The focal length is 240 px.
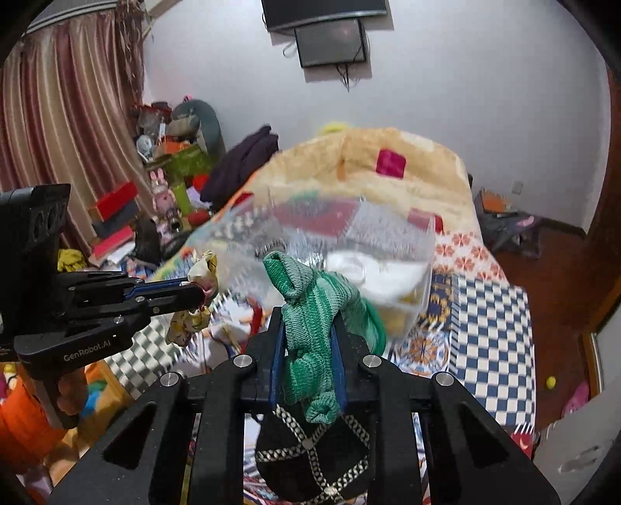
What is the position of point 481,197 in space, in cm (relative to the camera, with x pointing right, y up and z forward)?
(102.7, 34.8, 107.0)

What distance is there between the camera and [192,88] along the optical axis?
4.630 feet

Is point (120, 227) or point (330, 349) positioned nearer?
point (330, 349)

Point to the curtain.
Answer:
(70,136)

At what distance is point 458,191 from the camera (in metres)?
0.571

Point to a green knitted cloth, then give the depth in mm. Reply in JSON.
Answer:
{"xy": [311, 311], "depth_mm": 108}

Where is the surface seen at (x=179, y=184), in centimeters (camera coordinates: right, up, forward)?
(-61.9, 36.5, 104.3)

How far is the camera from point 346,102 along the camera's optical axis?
48.38 inches

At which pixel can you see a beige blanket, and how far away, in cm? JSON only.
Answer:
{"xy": [388, 163], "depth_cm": 62.3}

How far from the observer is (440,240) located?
1.418 feet

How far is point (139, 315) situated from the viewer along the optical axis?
0.113 metres

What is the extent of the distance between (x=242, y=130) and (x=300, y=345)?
1.829m

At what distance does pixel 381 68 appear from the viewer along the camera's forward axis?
3.285 ft

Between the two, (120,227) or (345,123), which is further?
(345,123)

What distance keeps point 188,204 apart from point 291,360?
115.1 cm

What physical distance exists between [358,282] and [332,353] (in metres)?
0.120

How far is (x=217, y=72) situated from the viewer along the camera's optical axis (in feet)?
4.224

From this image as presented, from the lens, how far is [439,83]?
3.038ft

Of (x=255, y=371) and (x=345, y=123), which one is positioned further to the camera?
(x=345, y=123)

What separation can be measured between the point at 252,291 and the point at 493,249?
4.410 ft

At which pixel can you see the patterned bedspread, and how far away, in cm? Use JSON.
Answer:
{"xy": [493, 330], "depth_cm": 20.8}

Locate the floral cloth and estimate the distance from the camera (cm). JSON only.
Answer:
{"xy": [183, 327], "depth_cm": 16.2}

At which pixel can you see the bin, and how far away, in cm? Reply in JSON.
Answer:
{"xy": [349, 229], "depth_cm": 44.1}
